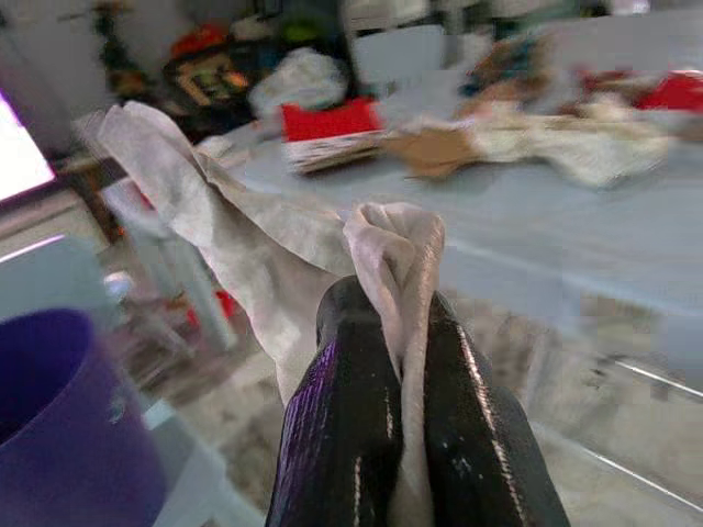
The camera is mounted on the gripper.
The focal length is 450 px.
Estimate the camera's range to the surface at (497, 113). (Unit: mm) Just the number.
340
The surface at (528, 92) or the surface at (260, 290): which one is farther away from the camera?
surface at (528, 92)
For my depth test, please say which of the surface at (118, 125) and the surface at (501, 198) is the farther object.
surface at (501, 198)
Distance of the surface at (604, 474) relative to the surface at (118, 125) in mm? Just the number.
973
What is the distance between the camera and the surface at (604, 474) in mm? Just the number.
818
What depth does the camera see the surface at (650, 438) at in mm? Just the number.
852
